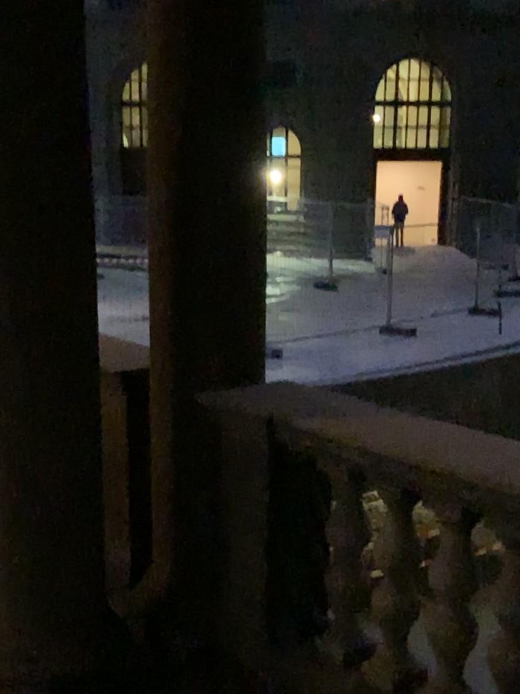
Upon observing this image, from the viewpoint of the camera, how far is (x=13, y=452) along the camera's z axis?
11.2ft

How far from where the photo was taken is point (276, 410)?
345 cm

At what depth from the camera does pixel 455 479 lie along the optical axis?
9.49 ft

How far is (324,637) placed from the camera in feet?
11.3

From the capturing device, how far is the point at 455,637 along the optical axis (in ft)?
9.91

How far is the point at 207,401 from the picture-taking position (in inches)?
149
